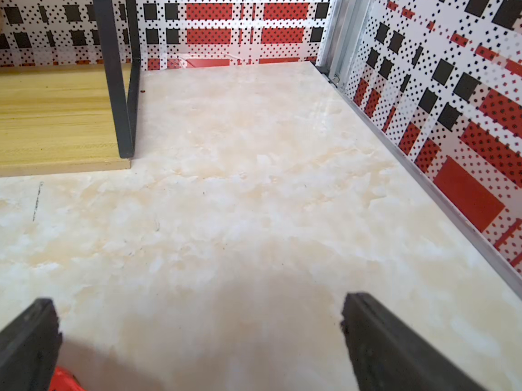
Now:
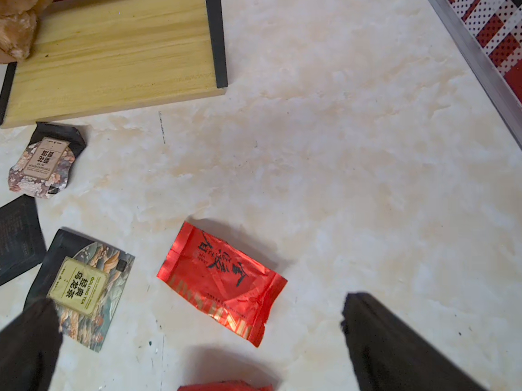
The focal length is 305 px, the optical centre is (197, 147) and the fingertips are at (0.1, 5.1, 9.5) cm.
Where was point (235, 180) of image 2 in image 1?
[119, 274]
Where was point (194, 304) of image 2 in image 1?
out of view
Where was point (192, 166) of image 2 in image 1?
[62, 253]
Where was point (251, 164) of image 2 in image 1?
[146, 253]
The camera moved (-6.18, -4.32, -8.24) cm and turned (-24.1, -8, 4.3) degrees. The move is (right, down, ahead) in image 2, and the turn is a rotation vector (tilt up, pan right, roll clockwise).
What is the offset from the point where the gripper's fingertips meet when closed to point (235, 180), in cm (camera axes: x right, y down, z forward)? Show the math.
Match in image 1: (119, 274)
Lens distortion: small
With the camera's turn undone = (119, 274) rotated by (24.1, 8, -4.3) degrees = (172, 141)
Shift in x = 172 − 235 = -63 px
Pixels from centre = 172 − 197 = -25 px
Depth = (focal length × move right − pixels from centre × move ahead) / shift = (305 × (-6.18) − (-25) × (-8.24)) / (-63) = (-1884.9 − 206) / (-63) = -2090.9 / (-63) = 33.2 cm
Right of the camera ≈ 4.2 cm
Down from the camera ≈ 3.3 cm
From the fingertips = (right, down, depth) − fingertips = (4.2, 3.3, 33.2) − (0.1, 5.1, 9.5) = (4.1, -1.8, 23.7) cm
Between the fingers? no
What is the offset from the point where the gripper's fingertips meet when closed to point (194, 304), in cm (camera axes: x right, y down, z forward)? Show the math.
Match in image 1: out of view, so can't triangulate
Estimated depth ≈ 26.5 cm
Right of the camera ≈ -0.3 cm
Down from the camera ≈ 12.7 cm
From the fingertips = (right, down, depth) − fingertips = (-0.3, 12.7, 26.5) − (0.1, 5.1, 9.5) = (-0.4, 7.6, 17.0) cm
Between the fingers? no
